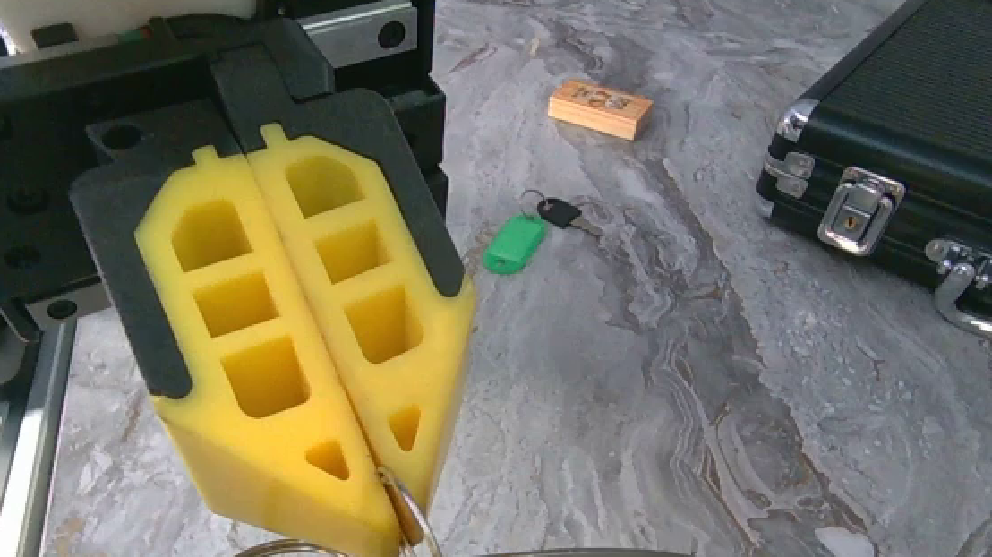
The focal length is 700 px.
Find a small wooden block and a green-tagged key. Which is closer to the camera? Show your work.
Small wooden block: pixel (590, 106), depth ≈ 43.6 cm
Green-tagged key: pixel (518, 240), depth ≈ 37.0 cm
Comparison: 37.0 < 43.6
Closer: green-tagged key
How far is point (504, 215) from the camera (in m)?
0.389
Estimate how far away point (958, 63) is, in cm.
34.8
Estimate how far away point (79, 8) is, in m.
0.114
